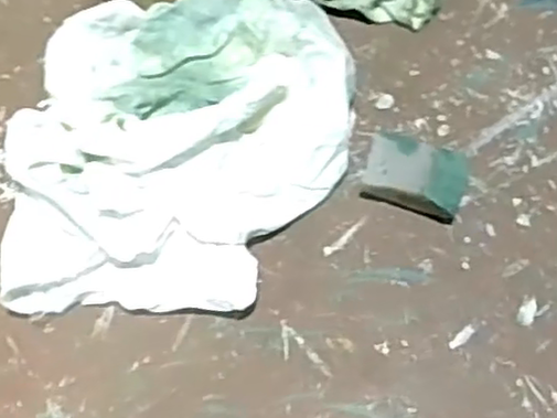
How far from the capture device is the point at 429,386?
0.378 m

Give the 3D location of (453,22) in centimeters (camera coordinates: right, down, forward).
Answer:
(10.5, -11.0, 45.7)

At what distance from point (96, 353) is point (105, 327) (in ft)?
0.049

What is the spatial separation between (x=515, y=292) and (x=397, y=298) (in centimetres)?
6.3

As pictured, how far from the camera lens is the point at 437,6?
461 mm

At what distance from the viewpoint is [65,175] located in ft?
1.338

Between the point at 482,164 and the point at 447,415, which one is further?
the point at 482,164

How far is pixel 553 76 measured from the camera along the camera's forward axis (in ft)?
1.440

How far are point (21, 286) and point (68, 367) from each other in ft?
0.164

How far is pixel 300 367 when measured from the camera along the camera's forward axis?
1.270ft

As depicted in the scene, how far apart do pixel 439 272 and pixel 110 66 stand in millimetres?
223

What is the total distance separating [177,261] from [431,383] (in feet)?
0.491

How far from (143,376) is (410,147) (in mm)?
188

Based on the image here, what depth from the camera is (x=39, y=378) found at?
0.397 meters

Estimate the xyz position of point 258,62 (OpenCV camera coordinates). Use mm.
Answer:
(-11, -81, 430)

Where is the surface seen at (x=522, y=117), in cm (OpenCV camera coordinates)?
(13.9, -5.2, 43.2)

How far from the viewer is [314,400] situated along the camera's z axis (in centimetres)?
38.0

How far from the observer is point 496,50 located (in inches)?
17.70

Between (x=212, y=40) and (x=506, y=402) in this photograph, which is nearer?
(x=506, y=402)

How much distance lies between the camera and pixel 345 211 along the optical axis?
419 mm

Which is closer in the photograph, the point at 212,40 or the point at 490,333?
the point at 490,333
